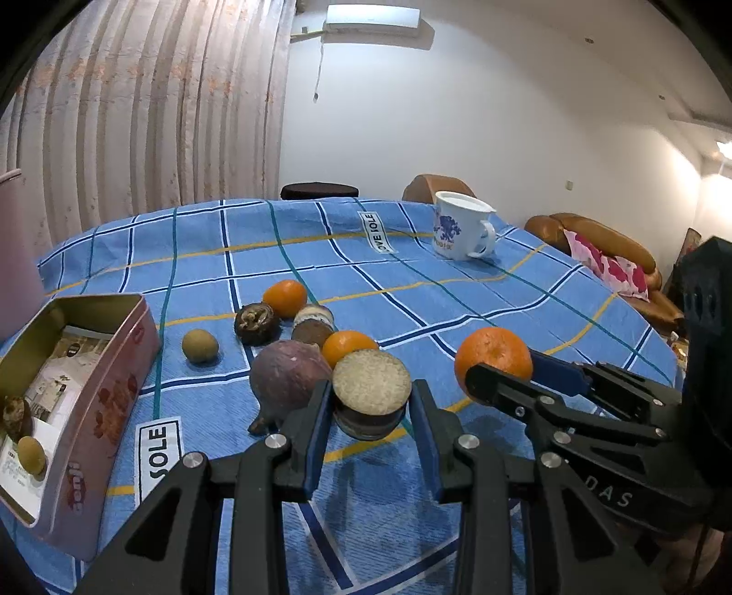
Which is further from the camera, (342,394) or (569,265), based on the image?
(569,265)

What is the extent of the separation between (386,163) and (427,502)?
2.596 meters

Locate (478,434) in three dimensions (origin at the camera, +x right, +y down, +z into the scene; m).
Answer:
(0.071, 0.076, 0.160)

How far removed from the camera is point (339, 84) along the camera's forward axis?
186.3 centimetres

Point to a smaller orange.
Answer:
[345,345]

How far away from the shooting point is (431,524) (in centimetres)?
11.0

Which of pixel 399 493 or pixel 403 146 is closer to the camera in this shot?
pixel 399 493

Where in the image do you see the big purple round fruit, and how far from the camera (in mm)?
(288, 377), 135 mm

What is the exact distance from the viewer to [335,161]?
2.276 meters

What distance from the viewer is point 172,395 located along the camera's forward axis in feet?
0.500

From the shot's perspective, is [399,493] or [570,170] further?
[570,170]

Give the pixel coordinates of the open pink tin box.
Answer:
[115, 389]

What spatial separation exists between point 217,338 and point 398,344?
15.2 cm

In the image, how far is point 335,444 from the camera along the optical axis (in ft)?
0.486

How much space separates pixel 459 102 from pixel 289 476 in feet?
9.001

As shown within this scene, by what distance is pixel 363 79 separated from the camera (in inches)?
71.90

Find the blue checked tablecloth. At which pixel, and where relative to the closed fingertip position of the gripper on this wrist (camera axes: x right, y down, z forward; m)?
(458, 292), offset (0.107, -0.062, 0.195)

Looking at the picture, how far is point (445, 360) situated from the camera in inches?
8.70

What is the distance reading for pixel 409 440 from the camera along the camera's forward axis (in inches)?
6.09

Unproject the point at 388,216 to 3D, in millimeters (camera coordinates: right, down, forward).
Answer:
(34, -168, 458)

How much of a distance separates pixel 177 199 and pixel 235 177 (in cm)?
75.2
